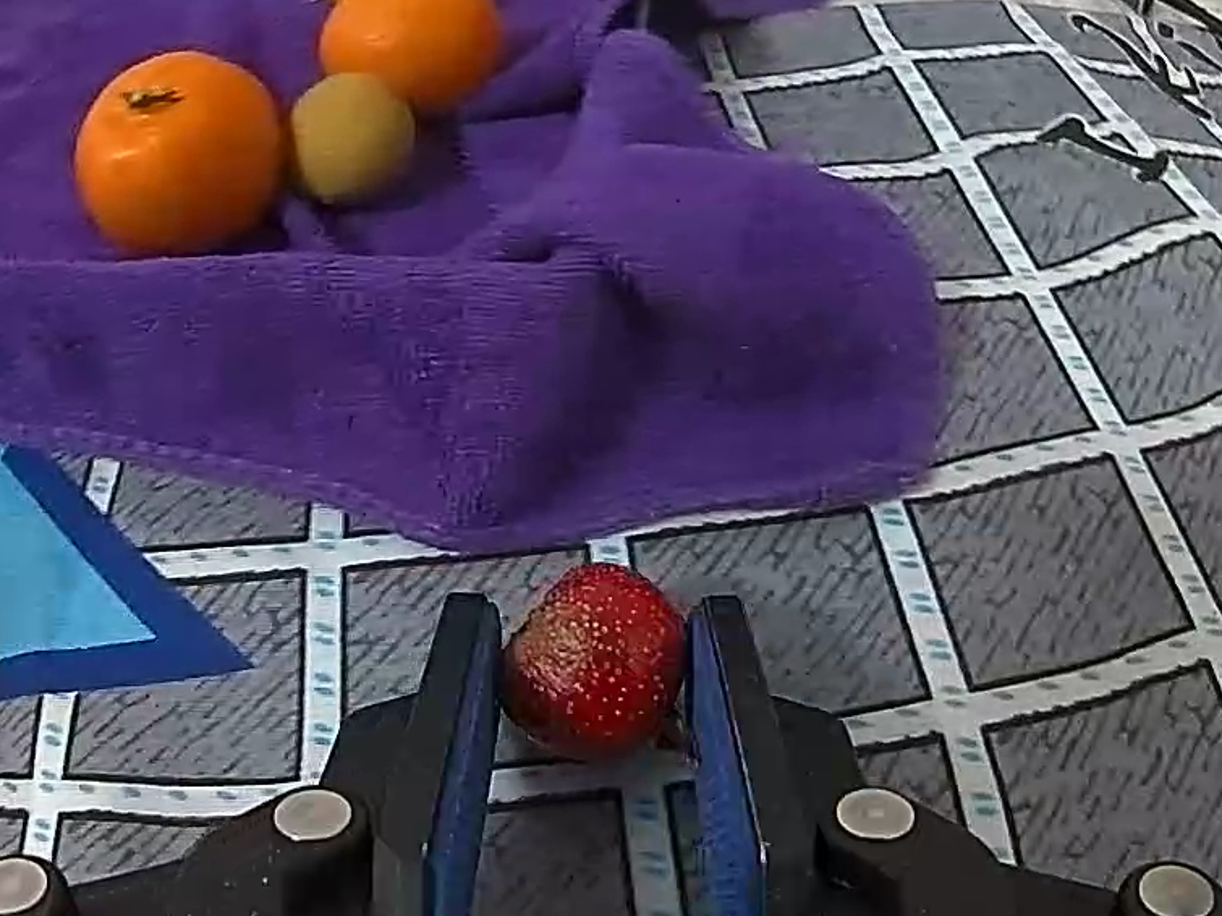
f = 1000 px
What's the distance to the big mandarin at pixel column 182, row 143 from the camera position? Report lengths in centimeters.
I'd say 16.8 centimeters.

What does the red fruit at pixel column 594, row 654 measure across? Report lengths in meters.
0.020 meters wide.

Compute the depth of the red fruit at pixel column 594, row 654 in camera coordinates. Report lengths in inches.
It's 4.4 inches away.

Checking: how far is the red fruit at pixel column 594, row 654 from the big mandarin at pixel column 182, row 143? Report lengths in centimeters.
Close to 11.9 centimeters.

